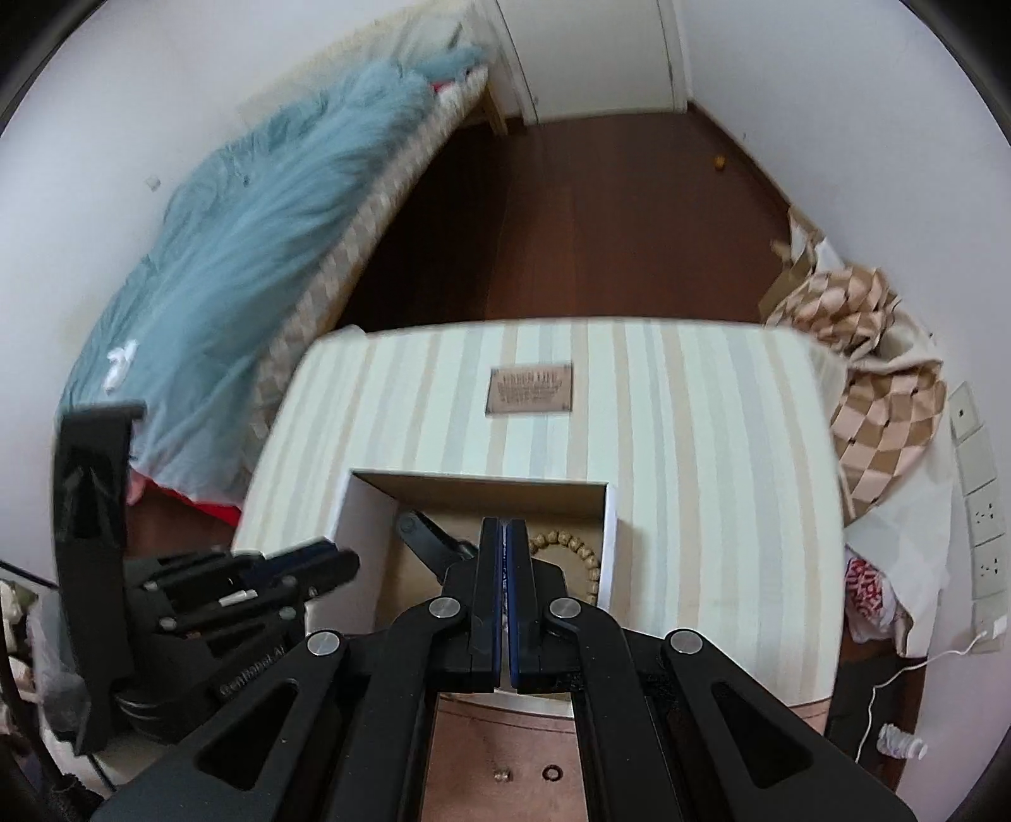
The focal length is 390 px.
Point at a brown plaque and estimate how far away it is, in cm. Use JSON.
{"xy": [517, 389], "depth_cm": 33.4}
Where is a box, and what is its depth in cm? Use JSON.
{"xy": [391, 580], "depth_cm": 28.4}
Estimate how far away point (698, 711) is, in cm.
4.5
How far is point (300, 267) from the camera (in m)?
0.493
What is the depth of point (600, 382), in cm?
31.3
